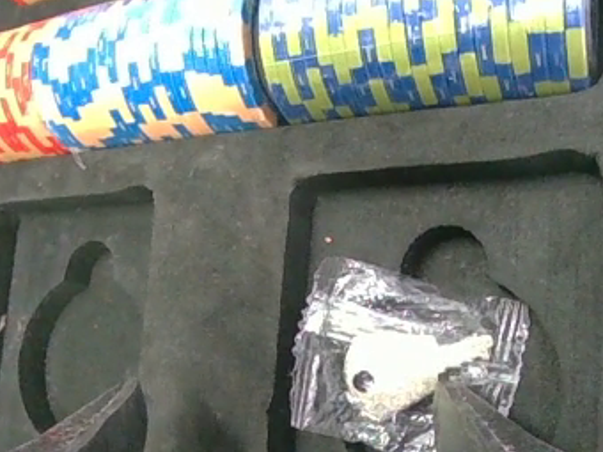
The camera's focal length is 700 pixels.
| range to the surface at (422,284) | 6.1 inches |
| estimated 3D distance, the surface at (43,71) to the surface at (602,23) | 5.3 inches |
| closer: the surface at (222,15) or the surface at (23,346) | the surface at (222,15) |
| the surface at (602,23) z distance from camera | 5.4 inches |
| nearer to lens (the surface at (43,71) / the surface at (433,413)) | the surface at (433,413) |
